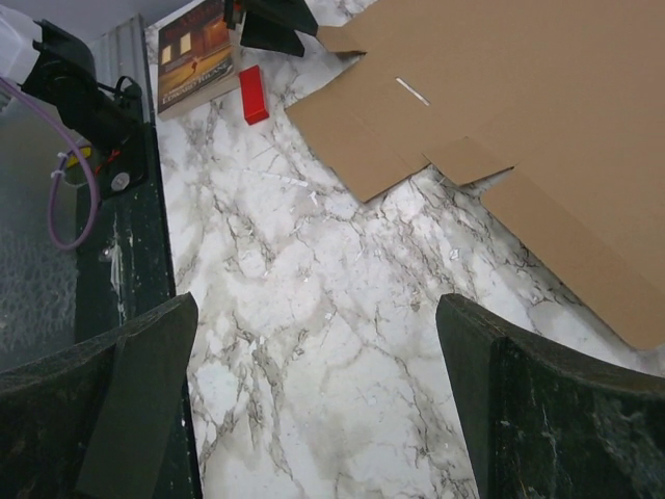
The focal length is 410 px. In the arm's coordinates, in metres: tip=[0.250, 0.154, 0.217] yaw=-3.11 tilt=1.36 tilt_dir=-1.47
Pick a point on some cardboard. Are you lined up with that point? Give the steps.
Cardboard: pixel (541, 88)
Going straight down, the gripper lands at: (402, 385)
Error right in the image: about 0.161 m
Error up in the image: about 0.266 m
Image right, in the arm's axes = (cos(yaw), sin(yaw)) = (cos(-3.11), sin(-3.11)) = (-1.000, -0.032)
Image up, in the arm's axes = (-sin(yaw), cos(yaw)) = (0.032, -1.000)
Move = error right * image right + error up * image up = 0.161 * (-1.000, -0.032) + 0.266 * (0.032, -1.000) = (-0.152, -0.271) m
Target = tip + move = (0.250, 0.154) + (-0.152, -0.271) = (0.098, -0.117) m
Length of the move = sqrt((-0.152)^2 + (-0.271)^2) = 0.311 m
Lined up (within 0.02 m)? 0.311 >= 0.02, so no
